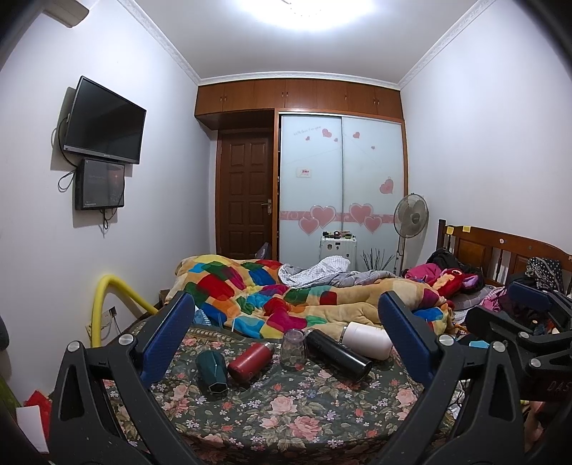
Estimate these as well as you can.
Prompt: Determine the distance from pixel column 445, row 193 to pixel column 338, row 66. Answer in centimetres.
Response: 178.5 cm

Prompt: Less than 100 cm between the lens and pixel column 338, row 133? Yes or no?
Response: no

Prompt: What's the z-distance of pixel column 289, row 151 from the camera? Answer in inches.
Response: 93.4 in

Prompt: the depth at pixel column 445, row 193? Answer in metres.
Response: 1.570 m

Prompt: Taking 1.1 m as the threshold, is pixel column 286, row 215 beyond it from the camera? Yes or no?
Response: yes

